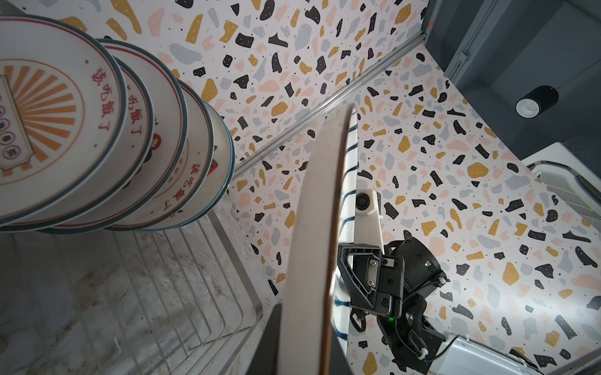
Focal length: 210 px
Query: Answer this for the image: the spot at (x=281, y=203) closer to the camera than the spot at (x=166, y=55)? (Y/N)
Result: N
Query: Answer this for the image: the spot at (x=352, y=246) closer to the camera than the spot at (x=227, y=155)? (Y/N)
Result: Y
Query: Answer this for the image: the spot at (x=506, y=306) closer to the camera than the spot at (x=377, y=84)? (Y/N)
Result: Y
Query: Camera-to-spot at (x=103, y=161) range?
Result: 164 mm
